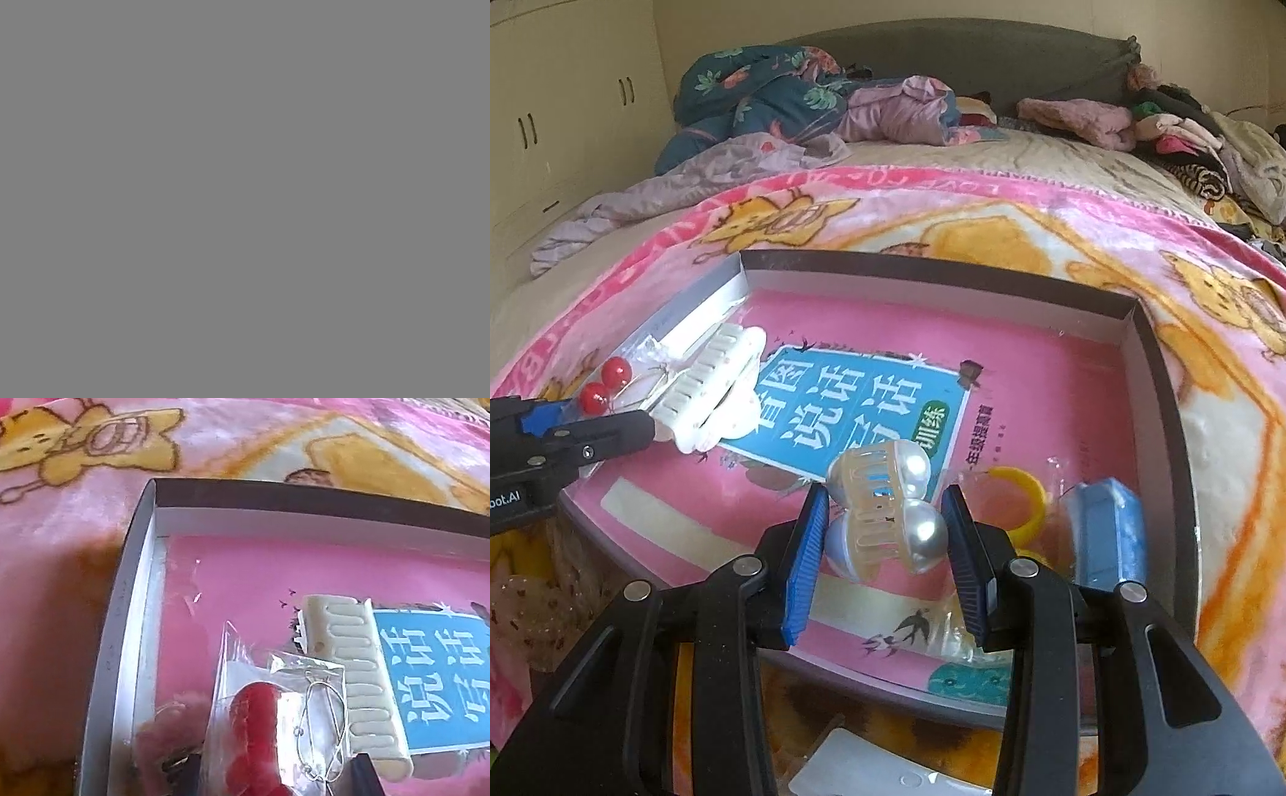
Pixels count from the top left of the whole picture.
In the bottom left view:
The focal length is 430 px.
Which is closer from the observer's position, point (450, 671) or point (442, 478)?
point (450, 671)

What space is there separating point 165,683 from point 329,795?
0.303ft

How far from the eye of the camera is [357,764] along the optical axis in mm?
106

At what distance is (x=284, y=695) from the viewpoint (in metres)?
0.12

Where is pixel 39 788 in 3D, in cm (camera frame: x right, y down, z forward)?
(-7.8, 6.8, 13.4)

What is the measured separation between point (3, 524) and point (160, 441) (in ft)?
0.53

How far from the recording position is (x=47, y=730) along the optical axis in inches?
5.95

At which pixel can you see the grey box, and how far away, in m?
(118, 654), 0.153 m

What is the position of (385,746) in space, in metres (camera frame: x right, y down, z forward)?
(0.043, 0.045, 0.119)

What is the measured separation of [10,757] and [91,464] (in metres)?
0.25

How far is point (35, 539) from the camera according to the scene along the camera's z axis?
238 mm

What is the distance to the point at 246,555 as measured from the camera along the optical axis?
243 mm

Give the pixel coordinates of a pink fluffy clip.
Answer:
[166,730]

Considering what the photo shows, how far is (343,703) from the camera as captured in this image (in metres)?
0.12

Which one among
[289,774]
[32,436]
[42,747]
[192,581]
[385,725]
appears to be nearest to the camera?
[289,774]

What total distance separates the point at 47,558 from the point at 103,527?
4.2 centimetres

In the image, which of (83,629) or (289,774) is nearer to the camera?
(289,774)

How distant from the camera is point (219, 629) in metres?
0.20

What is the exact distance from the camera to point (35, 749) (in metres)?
0.14
